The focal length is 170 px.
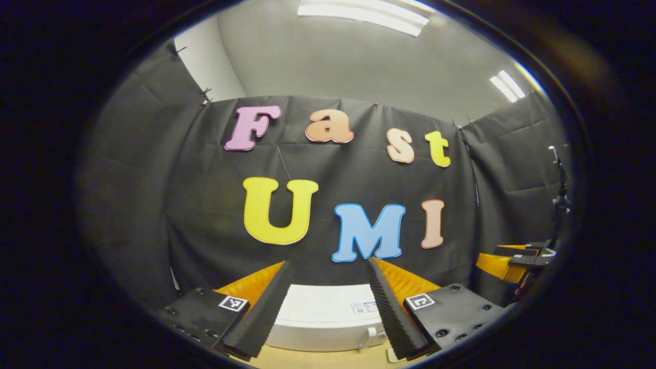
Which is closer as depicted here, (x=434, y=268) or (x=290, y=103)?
(x=434, y=268)

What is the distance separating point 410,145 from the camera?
0.891 m

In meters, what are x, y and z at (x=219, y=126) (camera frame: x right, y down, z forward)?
(-0.639, -0.415, 0.749)

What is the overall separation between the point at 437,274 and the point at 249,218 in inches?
42.37

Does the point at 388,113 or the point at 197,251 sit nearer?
the point at 197,251

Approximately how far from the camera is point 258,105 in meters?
0.840

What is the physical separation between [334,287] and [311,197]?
1.520 ft

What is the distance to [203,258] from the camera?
55.0 cm

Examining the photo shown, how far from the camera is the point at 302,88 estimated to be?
1.922 meters

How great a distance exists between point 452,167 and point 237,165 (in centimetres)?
131.8

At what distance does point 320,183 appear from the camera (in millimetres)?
763

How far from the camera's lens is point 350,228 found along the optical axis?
0.726 meters

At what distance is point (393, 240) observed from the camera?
0.730m

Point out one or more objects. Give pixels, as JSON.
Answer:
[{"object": "white microwave oven", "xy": [323, 314]}]

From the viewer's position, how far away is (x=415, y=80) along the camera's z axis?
140.0 cm

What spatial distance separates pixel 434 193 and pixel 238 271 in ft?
3.698

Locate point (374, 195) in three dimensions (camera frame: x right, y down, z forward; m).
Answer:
(0.231, 0.037, 0.773)

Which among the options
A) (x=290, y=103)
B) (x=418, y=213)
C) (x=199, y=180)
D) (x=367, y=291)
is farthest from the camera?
(x=290, y=103)
